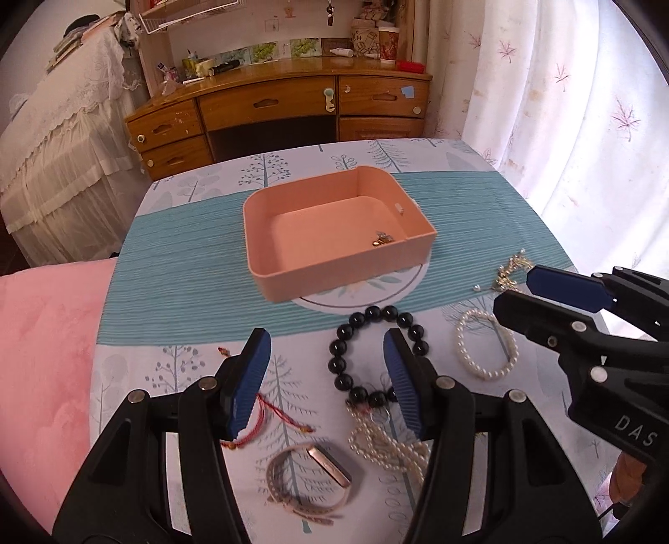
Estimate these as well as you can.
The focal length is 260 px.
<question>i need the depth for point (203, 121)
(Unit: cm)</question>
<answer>I'd estimate 76.1 centimeters.</answer>
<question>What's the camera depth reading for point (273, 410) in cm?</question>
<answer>It's 17.9 centimeters away.</answer>
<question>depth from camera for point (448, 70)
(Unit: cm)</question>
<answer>I'd say 58.8 centimeters.</answer>
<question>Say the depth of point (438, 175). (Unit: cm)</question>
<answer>Approximately 37.4 centimeters.</answer>
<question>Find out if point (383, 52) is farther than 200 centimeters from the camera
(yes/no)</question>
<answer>No</answer>
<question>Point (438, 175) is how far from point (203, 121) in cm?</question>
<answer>I get 83.5 centimeters.</answer>
